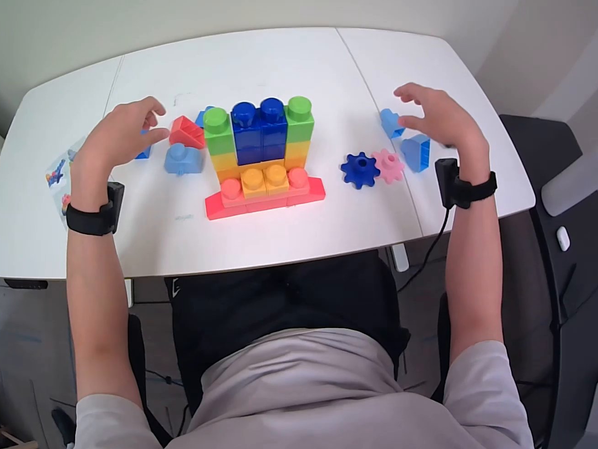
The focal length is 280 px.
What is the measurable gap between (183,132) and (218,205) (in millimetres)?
139

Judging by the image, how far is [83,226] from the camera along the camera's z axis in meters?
0.252

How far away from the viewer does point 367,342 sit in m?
0.436

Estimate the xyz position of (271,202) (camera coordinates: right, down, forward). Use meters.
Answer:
(-0.042, -0.034, 0.429)

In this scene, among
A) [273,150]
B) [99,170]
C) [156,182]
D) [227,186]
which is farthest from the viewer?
[156,182]

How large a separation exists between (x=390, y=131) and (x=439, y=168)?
188 millimetres

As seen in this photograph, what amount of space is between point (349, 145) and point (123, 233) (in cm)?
43.8

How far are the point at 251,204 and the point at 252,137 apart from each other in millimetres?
125

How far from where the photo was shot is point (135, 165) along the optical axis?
454mm

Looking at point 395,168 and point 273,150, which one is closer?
point 273,150

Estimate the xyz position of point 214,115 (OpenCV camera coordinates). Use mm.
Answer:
(-90, -118, 278)

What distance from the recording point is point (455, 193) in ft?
1.109

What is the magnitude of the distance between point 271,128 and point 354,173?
20.7cm

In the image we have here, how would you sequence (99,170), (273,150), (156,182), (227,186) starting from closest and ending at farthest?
1. (99,170)
2. (273,150)
3. (227,186)
4. (156,182)

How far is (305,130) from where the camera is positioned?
12.75 inches

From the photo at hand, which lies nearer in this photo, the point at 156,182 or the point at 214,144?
the point at 214,144

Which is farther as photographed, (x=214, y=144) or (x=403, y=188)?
(x=403, y=188)

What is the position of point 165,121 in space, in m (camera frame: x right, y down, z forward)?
(-0.266, -0.206, 0.490)

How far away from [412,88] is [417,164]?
174 mm

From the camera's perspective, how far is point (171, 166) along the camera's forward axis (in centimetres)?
42.8

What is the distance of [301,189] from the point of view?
0.413 meters

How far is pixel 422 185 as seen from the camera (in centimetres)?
49.8

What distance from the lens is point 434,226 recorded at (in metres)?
0.480
